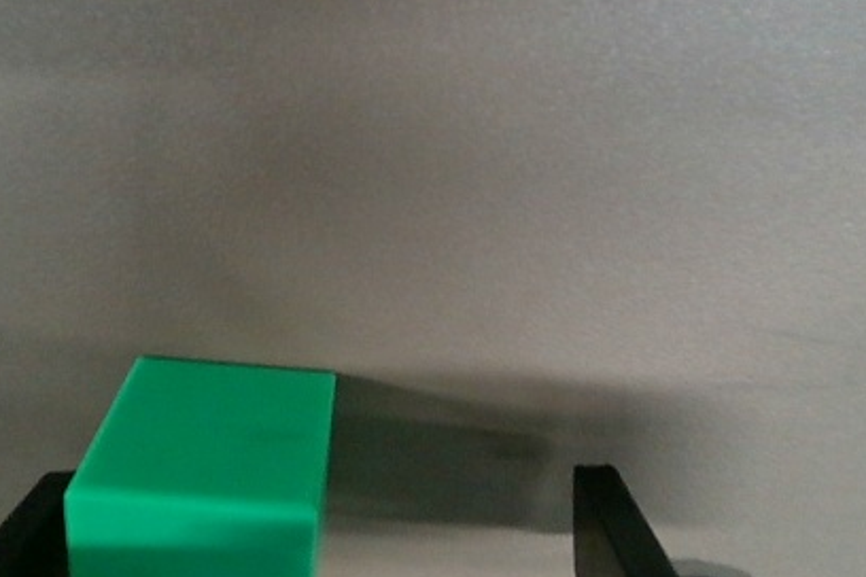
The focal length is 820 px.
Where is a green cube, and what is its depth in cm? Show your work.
Location: (196, 497)
Opposite edges: (67, 511), (318, 533)
Size in the image = sqrt((318 - 67)^2 + (533 - 511)^2) = 252 px
Real size: about 3.4 cm
Depth = focal length * real size / size in the image = 820 * 3.4 / 252 = 11.1 cm
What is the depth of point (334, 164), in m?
0.127
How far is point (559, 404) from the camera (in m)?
0.142
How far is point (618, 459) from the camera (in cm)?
14.6
